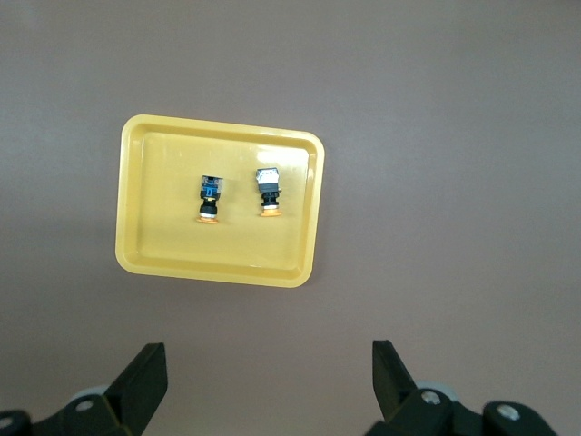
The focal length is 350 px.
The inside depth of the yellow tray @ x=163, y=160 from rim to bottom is 0.024 metres.
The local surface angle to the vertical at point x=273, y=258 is 89 deg.
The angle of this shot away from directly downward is 6 deg.
